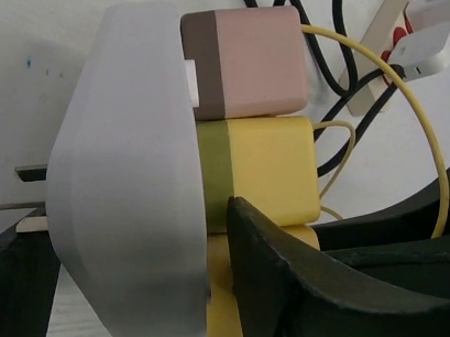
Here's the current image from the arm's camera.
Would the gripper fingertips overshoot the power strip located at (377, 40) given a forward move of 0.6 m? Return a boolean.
true
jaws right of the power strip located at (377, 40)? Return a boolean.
false
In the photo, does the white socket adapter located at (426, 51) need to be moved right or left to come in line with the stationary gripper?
left
